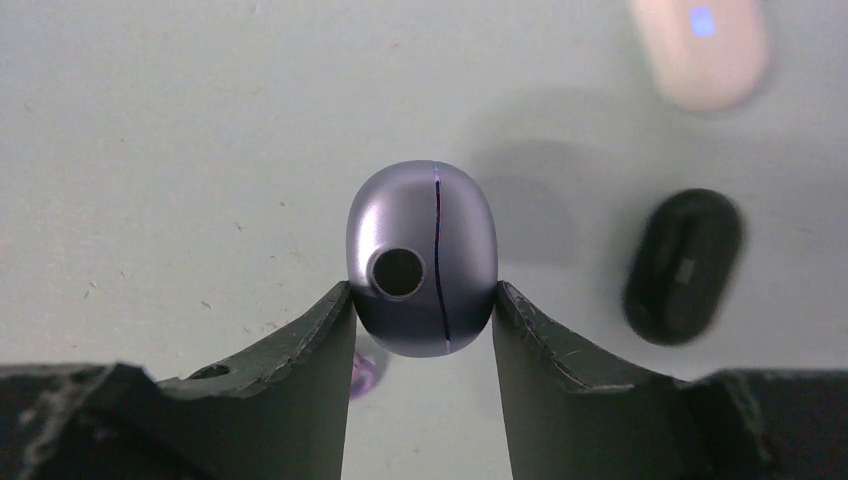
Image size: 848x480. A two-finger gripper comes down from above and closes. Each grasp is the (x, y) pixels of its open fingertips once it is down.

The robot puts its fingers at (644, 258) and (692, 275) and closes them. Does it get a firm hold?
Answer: No

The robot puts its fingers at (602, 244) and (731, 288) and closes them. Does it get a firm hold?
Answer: Yes

